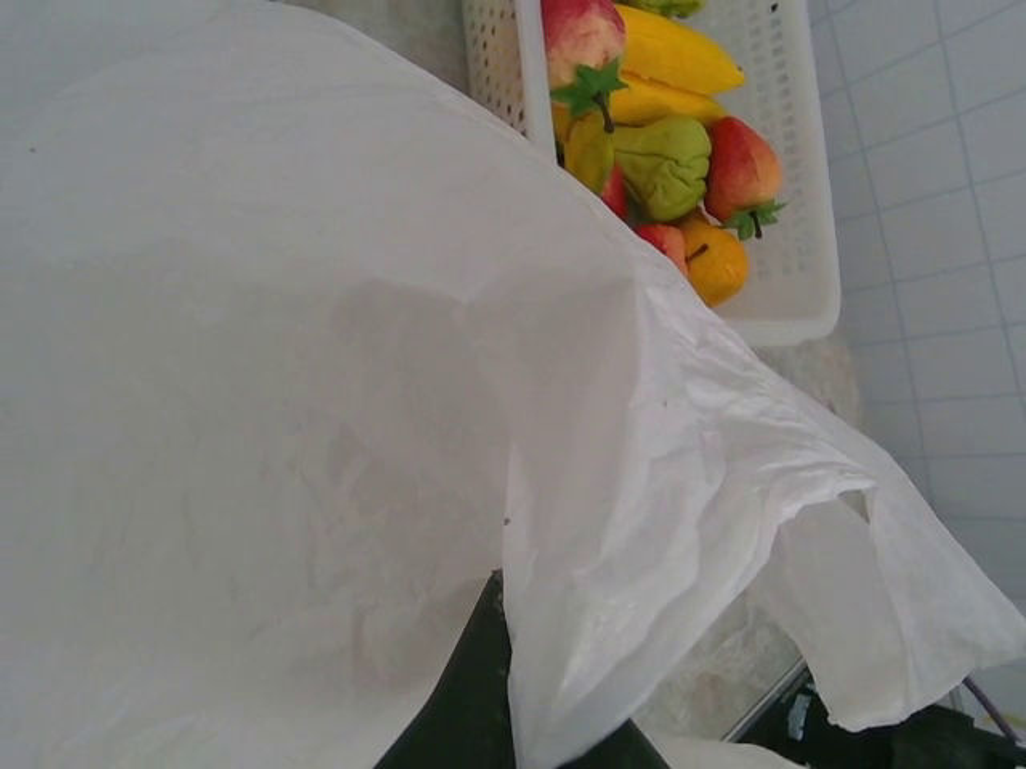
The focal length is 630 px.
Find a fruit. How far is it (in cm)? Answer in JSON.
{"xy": [746, 177], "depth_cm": 41.3}
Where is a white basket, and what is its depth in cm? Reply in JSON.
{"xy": [789, 300], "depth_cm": 43.4}
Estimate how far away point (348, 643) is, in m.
0.266
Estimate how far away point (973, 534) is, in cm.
68.3
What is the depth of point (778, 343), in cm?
38.7
